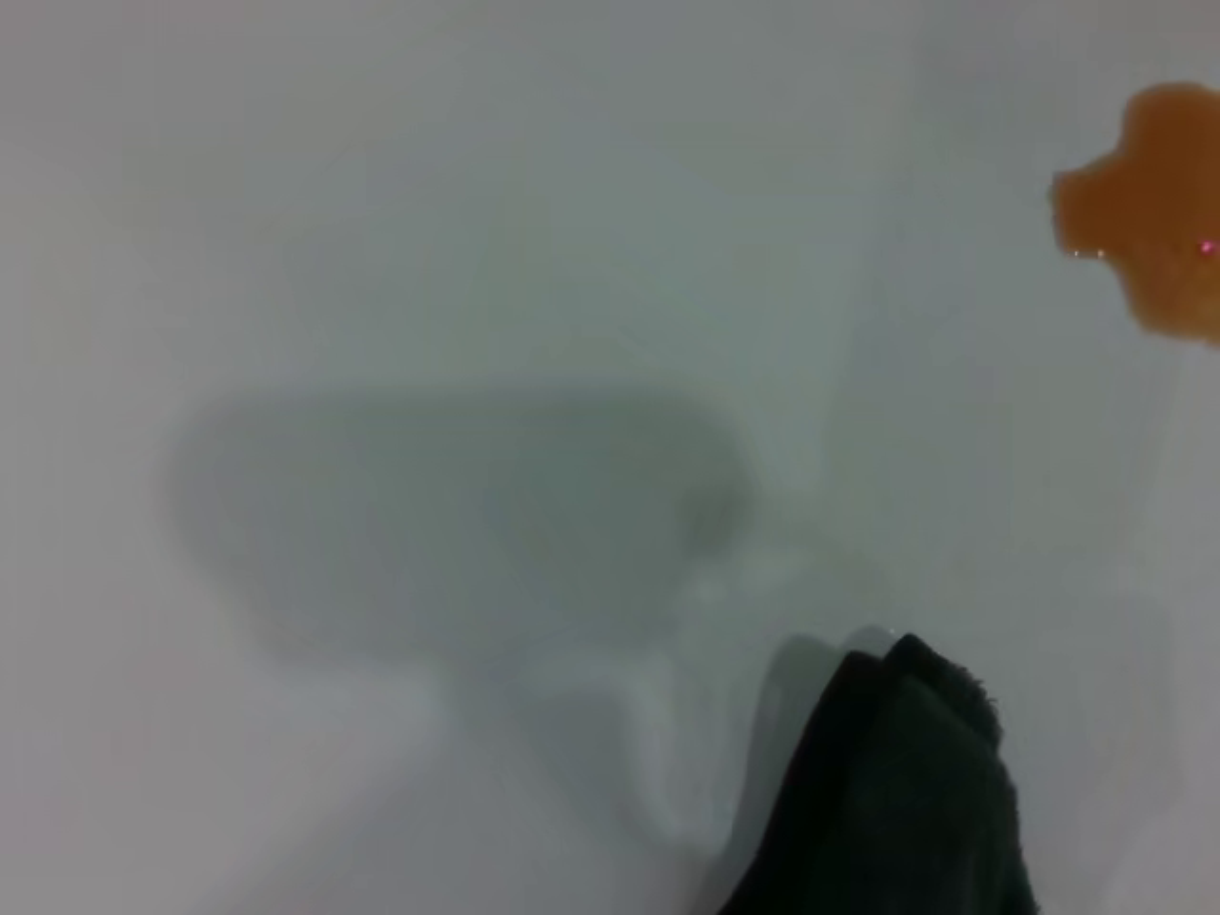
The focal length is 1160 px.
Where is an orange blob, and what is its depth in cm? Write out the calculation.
Position in the image: (1154, 212)
Edges: (1135, 96), (1135, 317)
Size in the image = 317 - 96 = 221 px
Actual size ≈ 4.6 cm
Distance from the camera = focal length × actual size / size in the image = 1160 × 4.6 / 221 = 24.1 cm
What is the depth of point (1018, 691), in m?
0.212
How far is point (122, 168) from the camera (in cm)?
22.9
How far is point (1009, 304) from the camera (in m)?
0.226
